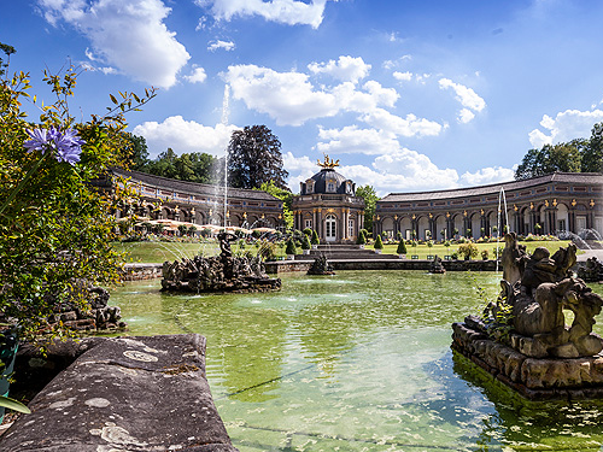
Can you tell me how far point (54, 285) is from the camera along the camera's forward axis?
3.36m

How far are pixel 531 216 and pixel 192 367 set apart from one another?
56.7 metres

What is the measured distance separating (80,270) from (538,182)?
55545mm

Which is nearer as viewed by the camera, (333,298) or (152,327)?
(152,327)

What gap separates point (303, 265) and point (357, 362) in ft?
70.3

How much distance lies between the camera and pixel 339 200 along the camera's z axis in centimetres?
5455

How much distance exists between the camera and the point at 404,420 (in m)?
4.44

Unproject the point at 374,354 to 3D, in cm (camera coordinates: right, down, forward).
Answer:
(113, 196, 701)

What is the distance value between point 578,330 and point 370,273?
914 inches

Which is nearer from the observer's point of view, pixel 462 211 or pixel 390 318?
pixel 390 318

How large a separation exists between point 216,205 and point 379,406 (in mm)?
57176

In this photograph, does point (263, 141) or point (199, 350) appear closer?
point (199, 350)

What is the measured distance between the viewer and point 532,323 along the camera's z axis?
16.1 ft

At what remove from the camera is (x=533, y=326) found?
16.0 ft

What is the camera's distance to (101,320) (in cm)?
929

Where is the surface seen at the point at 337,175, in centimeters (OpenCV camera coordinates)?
(459, -634, 5761)

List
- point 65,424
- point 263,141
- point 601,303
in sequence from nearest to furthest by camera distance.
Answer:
point 65,424 < point 601,303 < point 263,141

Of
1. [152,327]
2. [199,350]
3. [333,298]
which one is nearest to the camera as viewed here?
[199,350]

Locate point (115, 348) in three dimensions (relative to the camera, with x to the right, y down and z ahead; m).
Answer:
(-1.09, 0.73, 2.96)

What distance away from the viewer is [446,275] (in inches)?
958

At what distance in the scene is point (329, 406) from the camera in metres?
4.90

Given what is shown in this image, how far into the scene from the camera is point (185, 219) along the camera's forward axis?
58566 mm

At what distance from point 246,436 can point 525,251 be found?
5240 millimetres
